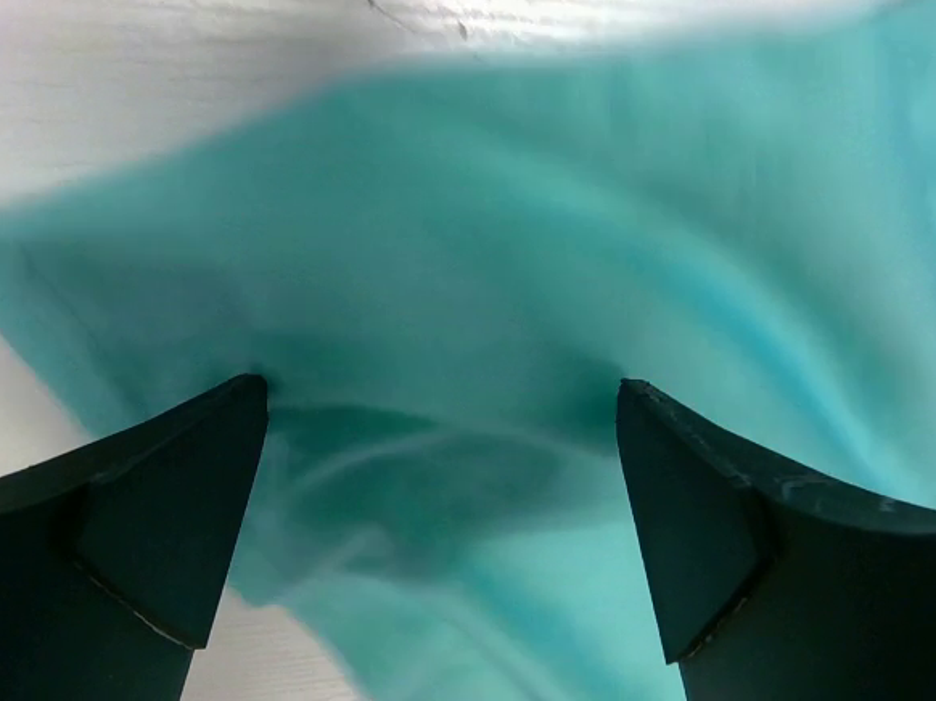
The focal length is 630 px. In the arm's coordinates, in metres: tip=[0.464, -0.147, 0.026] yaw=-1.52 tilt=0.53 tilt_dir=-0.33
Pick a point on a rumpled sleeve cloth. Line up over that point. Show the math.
Rumpled sleeve cloth: pixel (489, 282)
Where the gripper would land: (433, 378)
Error right in the picture ≈ 0.014 m
Error up in the picture ≈ 0.025 m
Picture right, in the arm's axes = (cos(yaw), sin(yaw)) = (cos(-1.52), sin(-1.52)) = (0.051, -0.999)
Picture up, in the arm's axes = (-sin(yaw), cos(yaw)) = (0.999, 0.051)
Move = error right × picture right + error up × picture up = 0.014 × (0.051, -0.999) + 0.025 × (0.999, 0.051) = (0.026, -0.013) m
New position = tip + move = (0.464, -0.147) + (0.026, -0.013) = (0.490, -0.160) m
Distance to move = √(0.026² + (-0.013)²) = 0.029 m
Lined up already (within 0.02 m)? 0.029 ≥ 0.02, so no
